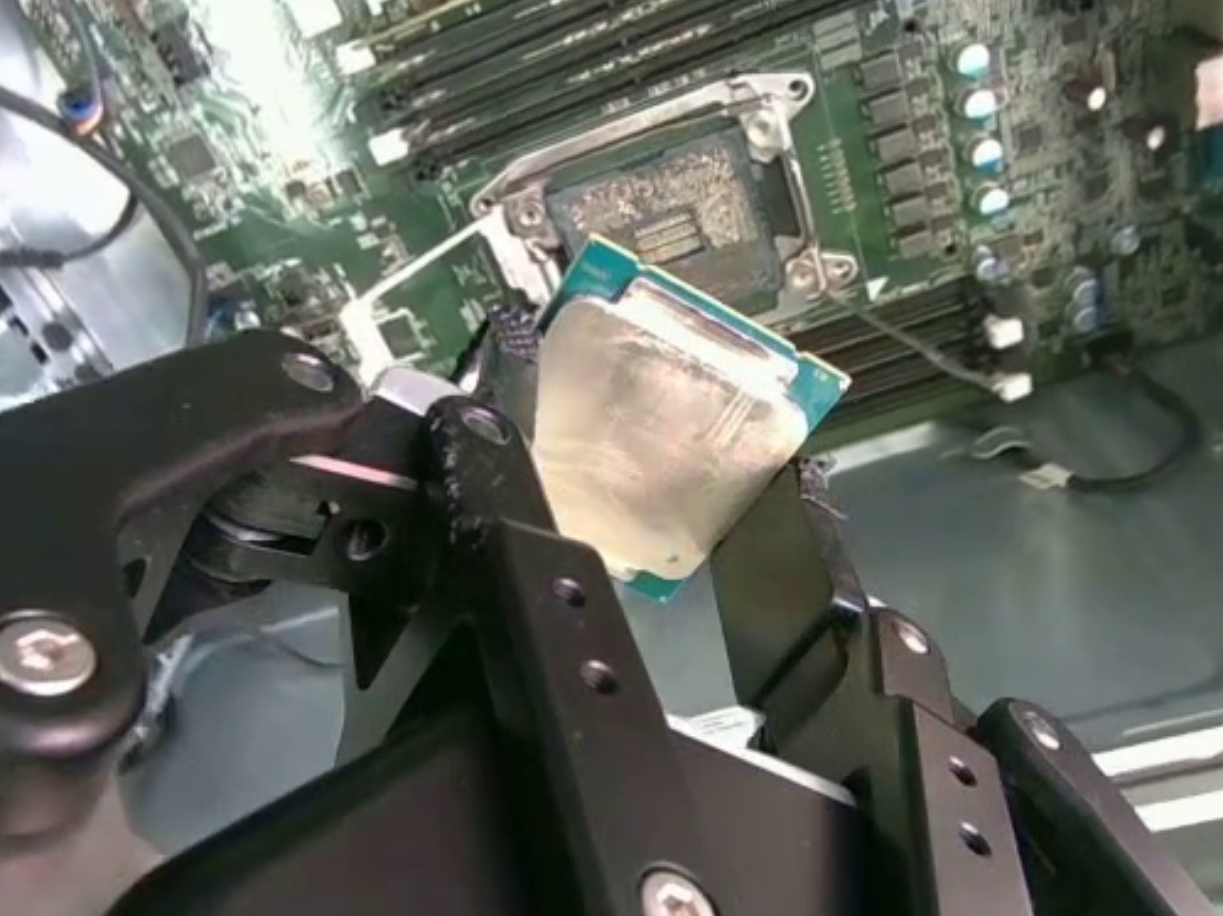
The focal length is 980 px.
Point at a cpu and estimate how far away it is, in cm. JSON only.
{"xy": [664, 440], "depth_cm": 14.7}
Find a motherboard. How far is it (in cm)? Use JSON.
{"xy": [288, 60], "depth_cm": 26.6}
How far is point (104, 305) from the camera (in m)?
0.32
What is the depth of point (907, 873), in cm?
7.9
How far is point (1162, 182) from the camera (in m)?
0.28
